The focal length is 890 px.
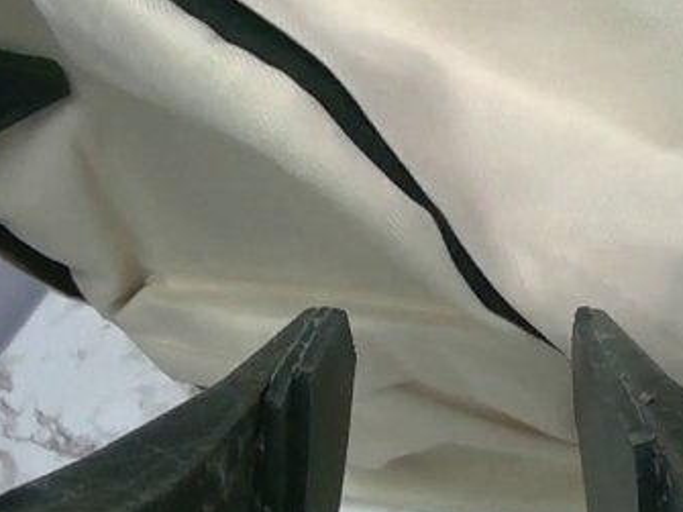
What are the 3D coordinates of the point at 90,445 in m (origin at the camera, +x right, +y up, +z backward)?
(-0.169, -0.130, -0.652)

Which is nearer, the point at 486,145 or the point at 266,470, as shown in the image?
the point at 266,470

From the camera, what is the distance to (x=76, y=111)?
295 millimetres

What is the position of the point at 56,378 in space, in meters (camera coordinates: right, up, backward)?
(-0.210, -0.091, -0.711)

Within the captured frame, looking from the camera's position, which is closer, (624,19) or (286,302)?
(624,19)

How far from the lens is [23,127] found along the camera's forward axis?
0.994 feet

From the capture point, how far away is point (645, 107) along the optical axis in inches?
7.38

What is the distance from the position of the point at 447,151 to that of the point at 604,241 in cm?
4.1

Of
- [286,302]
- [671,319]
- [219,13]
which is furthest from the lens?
[286,302]

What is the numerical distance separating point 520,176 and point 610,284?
0.03 metres

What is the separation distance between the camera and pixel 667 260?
180 mm

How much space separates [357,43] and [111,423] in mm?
500

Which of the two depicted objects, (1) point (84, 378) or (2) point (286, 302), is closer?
(2) point (286, 302)

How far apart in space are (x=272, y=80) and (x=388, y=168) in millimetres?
33

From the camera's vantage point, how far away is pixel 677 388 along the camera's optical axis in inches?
3.93

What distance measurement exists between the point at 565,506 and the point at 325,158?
30.0cm

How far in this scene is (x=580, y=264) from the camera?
188mm

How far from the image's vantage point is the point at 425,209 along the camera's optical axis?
7.60 inches

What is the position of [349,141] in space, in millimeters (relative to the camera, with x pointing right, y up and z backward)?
(2, 25, -197)

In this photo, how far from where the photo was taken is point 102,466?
8.9 centimetres

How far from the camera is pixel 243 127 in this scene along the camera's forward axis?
206 mm

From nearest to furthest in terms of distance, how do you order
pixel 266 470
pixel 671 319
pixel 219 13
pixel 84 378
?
pixel 266 470 → pixel 671 319 → pixel 219 13 → pixel 84 378

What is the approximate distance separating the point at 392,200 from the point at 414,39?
1.70 inches
